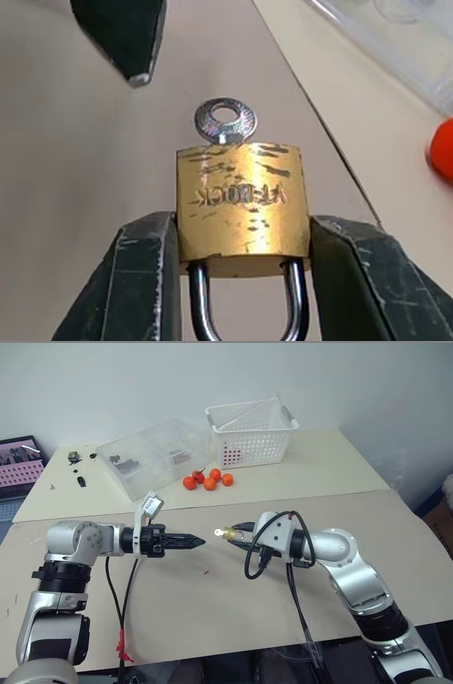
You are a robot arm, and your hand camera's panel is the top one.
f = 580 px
Is it more than 51 mm from the camera to the key at pixel x=221, y=120? Write 1 for yes and 0 for no.
Answer:
1
What distance separates the brass padlock at pixel x=241, y=212 from the camera (mm)?
Answer:
about 103 mm
How much distance separates the camera from pixel x=293, y=50 (mm)?
Answer:
about 417 mm
How far into the scene is pixel x=206, y=126, counting from the camera (mm)?
Answer:
about 119 mm
